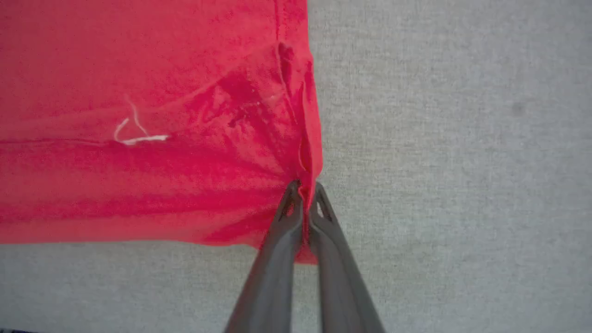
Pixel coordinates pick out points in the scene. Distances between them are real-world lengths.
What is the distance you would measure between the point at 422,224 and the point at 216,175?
0.116 m

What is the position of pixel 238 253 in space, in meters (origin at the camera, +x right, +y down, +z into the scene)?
(-0.032, 0.050, 0.129)

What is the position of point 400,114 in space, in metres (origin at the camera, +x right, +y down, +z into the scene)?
(0.058, -0.029, 0.128)

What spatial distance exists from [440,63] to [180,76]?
14.3 cm

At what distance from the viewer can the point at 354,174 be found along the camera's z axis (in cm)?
12.8

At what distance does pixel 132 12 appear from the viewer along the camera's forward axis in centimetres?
11.8

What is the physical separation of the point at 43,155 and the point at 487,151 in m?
0.247

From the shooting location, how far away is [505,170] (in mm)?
132

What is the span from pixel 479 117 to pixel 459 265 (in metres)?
0.088

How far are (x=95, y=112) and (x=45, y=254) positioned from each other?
9.4 cm

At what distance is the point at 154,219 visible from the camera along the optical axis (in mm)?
121

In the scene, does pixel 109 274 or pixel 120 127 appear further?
pixel 109 274

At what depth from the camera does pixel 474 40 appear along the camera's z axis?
0.131 metres

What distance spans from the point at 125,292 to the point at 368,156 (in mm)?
162

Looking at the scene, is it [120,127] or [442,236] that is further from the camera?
[442,236]

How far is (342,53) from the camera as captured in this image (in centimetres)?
12.7

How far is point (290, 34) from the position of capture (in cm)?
11.6

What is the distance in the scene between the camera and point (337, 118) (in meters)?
0.126

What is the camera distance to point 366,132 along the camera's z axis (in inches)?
5.01

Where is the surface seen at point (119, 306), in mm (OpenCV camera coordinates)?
(-106, 84, 132)
